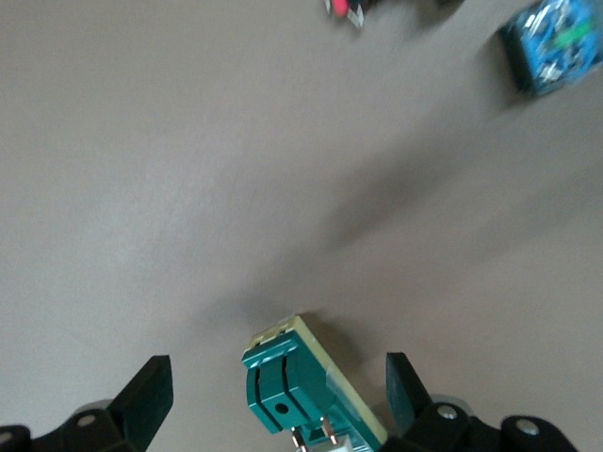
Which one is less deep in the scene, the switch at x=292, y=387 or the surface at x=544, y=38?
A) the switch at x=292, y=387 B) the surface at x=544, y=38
B)
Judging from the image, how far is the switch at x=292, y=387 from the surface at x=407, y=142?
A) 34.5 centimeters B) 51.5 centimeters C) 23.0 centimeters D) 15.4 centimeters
D)
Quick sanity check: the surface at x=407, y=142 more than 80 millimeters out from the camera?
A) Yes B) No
A)
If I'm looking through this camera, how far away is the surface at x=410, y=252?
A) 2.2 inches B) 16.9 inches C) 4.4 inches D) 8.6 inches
D)
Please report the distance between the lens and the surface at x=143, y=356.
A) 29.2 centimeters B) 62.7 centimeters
A)
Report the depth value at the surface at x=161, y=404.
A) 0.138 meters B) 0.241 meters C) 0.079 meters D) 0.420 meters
A)
